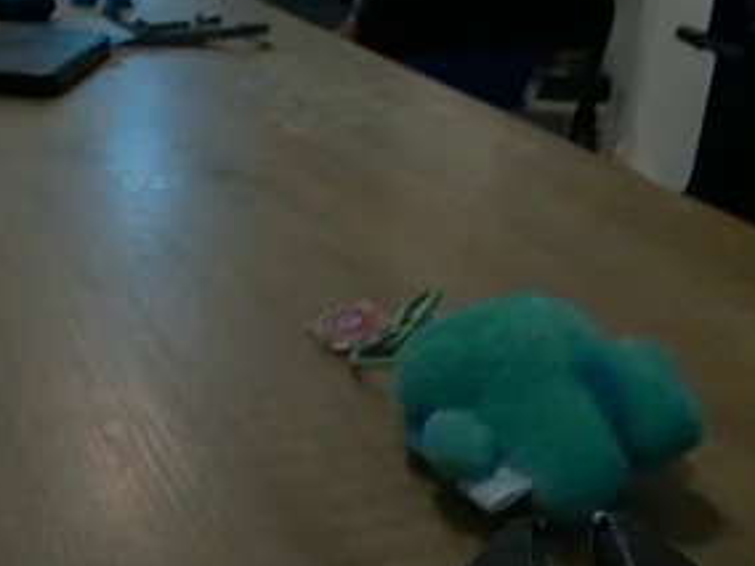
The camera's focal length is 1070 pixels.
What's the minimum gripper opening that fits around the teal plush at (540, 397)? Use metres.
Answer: 0.099 metres
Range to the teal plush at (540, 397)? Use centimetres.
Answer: 31.8 centimetres
